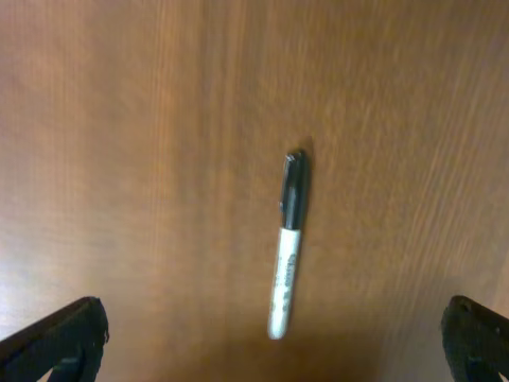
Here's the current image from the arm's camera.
Query: Sideways distance, fingertips to the black-capped white marker pen at (295, 176)? Tell me briefly.
Result: I'd say 11 millimeters to the right.
Query: how far do I still have to push forward to be even with the black-capped white marker pen at (295, 176)
Tell me briefly.
Result: About 128 millimeters, forward only.
